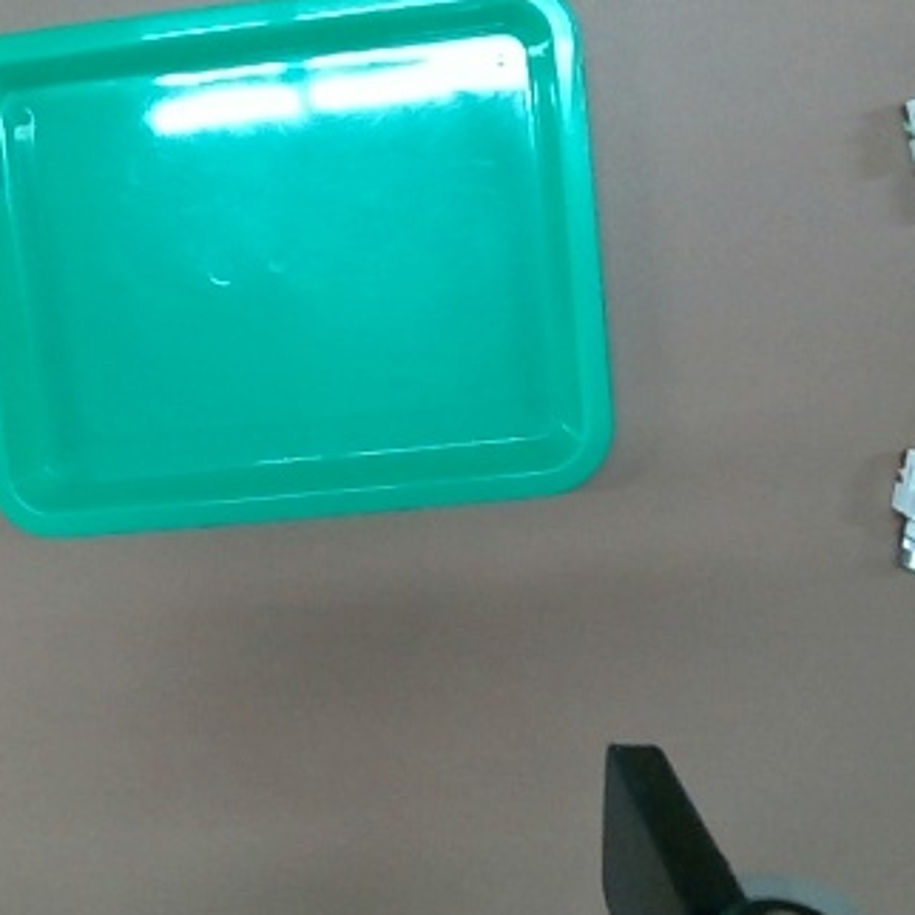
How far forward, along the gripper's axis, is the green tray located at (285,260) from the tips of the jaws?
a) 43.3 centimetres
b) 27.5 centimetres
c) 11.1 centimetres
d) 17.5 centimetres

a) 43.3 centimetres

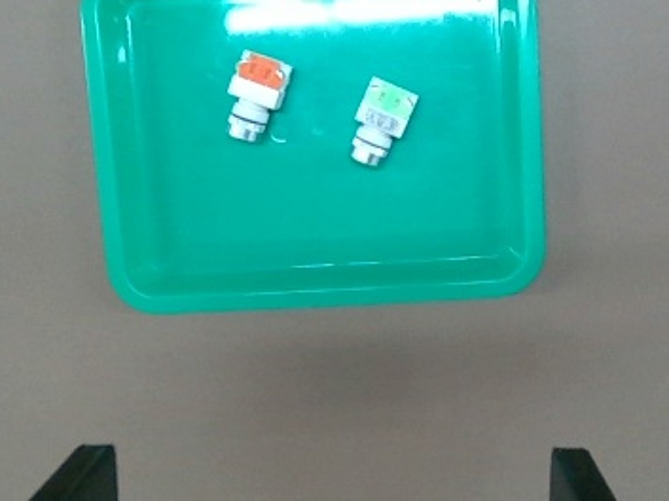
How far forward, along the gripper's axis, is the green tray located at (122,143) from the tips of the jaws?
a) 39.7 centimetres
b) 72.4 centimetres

a) 39.7 centimetres

